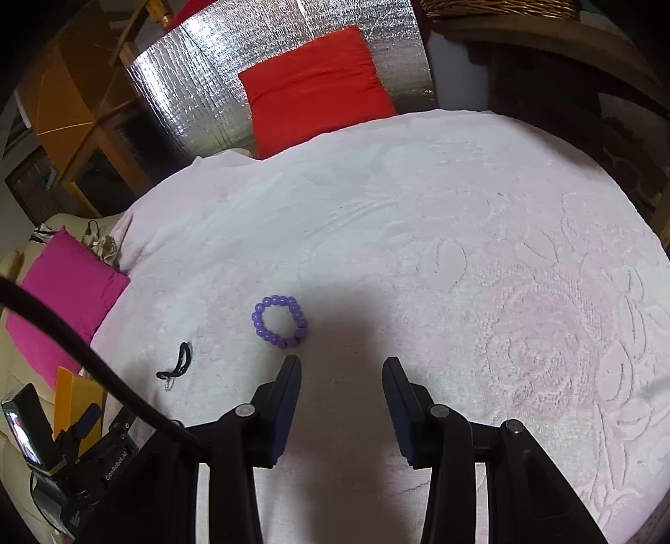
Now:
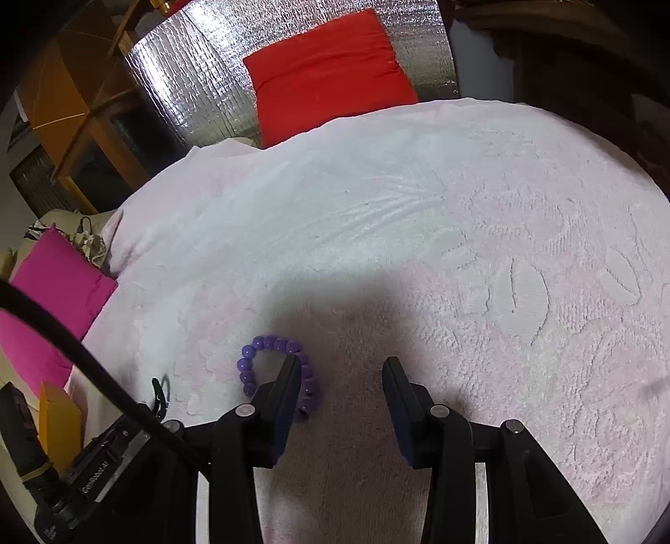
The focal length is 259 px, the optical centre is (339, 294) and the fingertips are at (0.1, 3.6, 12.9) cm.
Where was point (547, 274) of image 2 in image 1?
[467, 248]
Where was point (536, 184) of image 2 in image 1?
[473, 184]
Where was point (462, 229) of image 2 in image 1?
[406, 221]
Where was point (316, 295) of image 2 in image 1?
[306, 269]
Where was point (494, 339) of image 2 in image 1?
[420, 289]
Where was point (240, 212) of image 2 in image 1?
[244, 214]
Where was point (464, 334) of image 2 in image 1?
[399, 286]
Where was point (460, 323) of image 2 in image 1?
[398, 280]
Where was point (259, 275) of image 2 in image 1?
[265, 259]
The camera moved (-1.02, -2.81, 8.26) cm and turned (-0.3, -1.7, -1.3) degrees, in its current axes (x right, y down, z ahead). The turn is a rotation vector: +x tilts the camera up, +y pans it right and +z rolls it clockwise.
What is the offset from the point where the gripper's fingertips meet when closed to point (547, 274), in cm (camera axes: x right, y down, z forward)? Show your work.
In image 1: (467, 248)
Lens distortion: too large to triangulate
Depth ≈ 12.5 cm
Right of the camera ≈ 13.4 cm
Down from the camera ≈ -1.3 cm
Offset = (right, down, depth) - fingertips = (13.4, -1.3, 12.5) - (0.1, 3.6, 12.9) = (13.3, -4.9, -0.4) cm
Would closing now pinch that exact spot? no
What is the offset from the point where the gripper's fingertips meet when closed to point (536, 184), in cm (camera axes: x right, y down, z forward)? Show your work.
In image 1: (473, 184)
Lens distortion: too large to triangulate
Depth ≈ 16.8 cm
Right of the camera ≈ 18.0 cm
Down from the camera ≈ -10.1 cm
Offset = (right, down, depth) - fingertips = (18.0, -10.1, 16.8) - (0.1, 3.6, 12.9) = (17.9, -13.7, 3.9) cm
Would closing now pinch that exact spot? no
